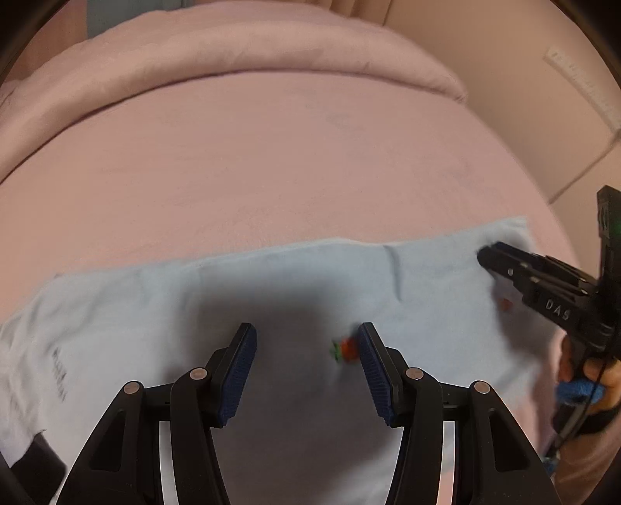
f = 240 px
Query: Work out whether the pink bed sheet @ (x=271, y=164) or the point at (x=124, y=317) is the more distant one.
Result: The pink bed sheet @ (x=271, y=164) sits farther back.
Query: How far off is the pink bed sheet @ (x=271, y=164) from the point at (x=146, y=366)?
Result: Roughly 6.6 inches.
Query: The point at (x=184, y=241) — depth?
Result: About 5.4 inches.
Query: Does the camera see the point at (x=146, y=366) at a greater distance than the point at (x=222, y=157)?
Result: no
